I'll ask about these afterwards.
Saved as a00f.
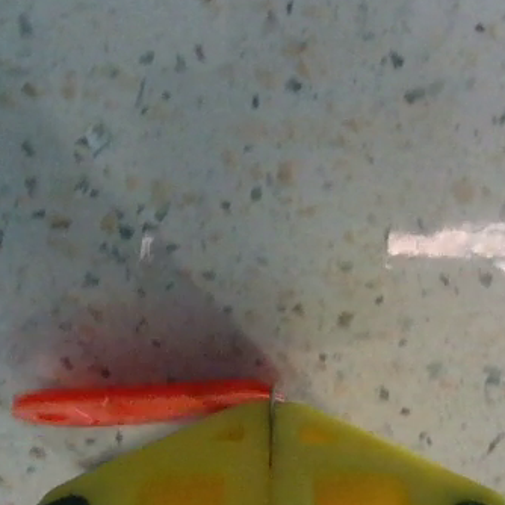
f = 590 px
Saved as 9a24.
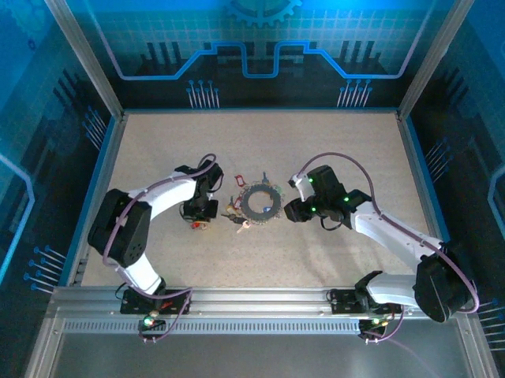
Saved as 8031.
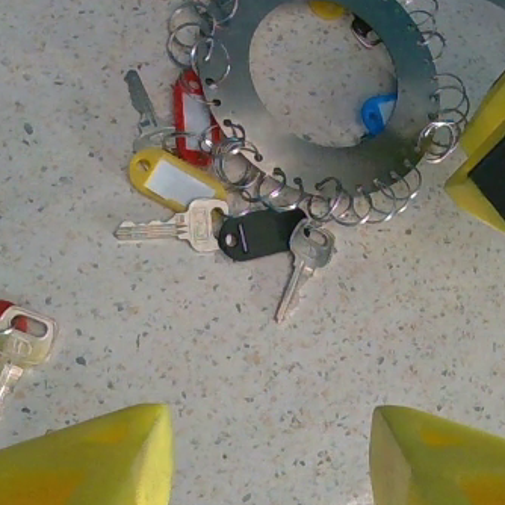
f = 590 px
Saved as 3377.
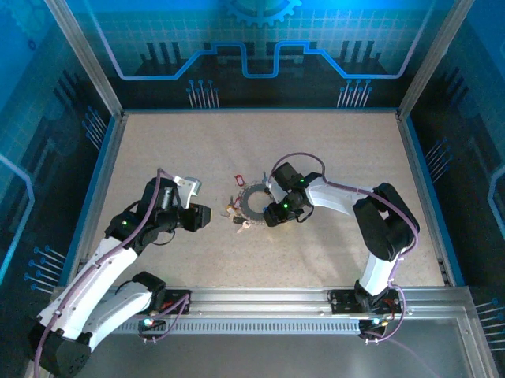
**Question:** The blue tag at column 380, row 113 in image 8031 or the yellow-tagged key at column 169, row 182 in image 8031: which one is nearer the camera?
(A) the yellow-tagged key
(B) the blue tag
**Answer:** A

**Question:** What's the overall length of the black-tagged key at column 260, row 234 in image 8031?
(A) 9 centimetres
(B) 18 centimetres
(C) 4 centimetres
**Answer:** C

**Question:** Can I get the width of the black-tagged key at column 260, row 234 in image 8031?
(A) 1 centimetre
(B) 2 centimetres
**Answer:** B

